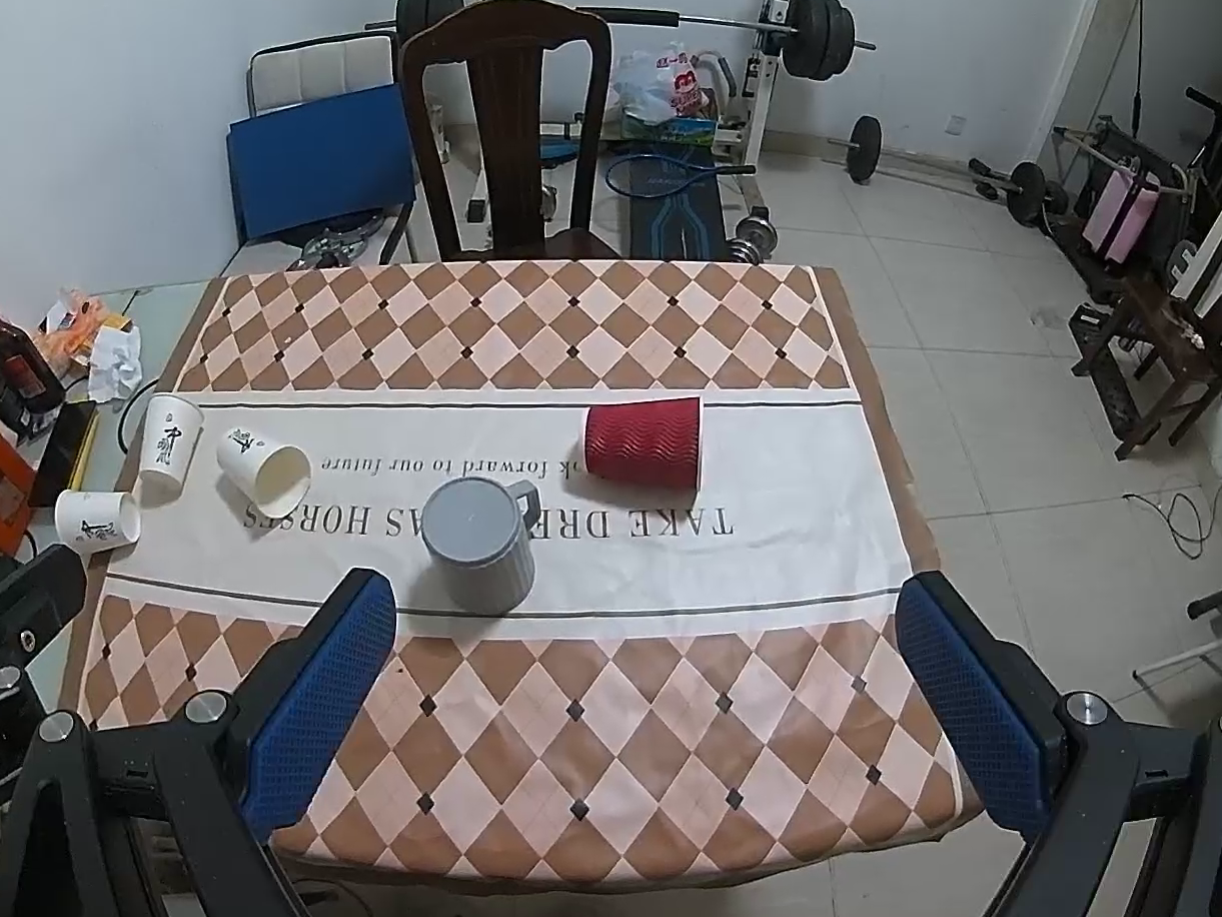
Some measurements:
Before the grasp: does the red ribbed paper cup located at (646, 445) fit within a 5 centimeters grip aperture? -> No
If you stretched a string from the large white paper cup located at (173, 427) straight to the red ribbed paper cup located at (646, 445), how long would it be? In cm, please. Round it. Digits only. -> 52
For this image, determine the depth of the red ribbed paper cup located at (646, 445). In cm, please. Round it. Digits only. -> 56
